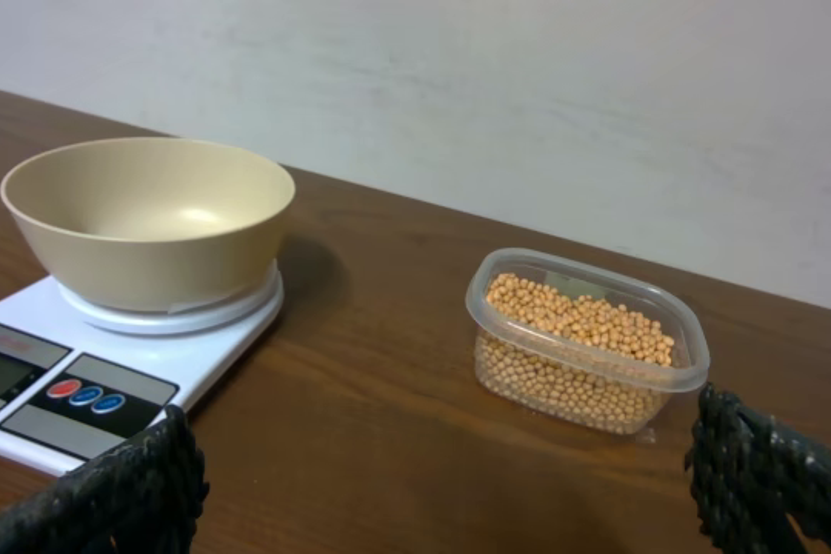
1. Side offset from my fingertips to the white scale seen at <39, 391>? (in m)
Left: 0.217 m
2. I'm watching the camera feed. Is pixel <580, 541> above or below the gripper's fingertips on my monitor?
Below
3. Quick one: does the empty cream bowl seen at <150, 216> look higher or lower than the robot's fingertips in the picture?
Higher
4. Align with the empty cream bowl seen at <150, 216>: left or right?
Left
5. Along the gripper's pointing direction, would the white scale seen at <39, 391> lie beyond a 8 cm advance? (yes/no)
Yes
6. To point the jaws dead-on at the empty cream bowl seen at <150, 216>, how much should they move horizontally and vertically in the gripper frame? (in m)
Left: 0.225 m, then down: 0.049 m
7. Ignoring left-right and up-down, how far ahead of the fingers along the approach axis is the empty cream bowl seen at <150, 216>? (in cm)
30.0 cm
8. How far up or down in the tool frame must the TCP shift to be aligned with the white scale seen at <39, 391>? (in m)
Down: 0.100 m
